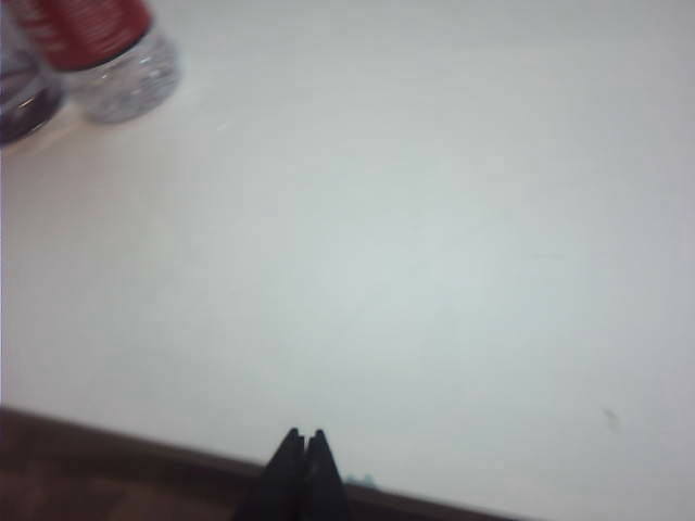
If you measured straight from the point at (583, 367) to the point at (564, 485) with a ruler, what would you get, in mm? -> 35 millimetres.
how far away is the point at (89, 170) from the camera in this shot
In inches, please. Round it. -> 10 inches.
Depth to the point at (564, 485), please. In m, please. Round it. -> 0.13 metres.
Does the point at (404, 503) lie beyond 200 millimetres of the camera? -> No.
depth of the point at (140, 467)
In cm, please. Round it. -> 16 centimetres.
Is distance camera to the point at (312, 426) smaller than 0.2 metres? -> Yes.
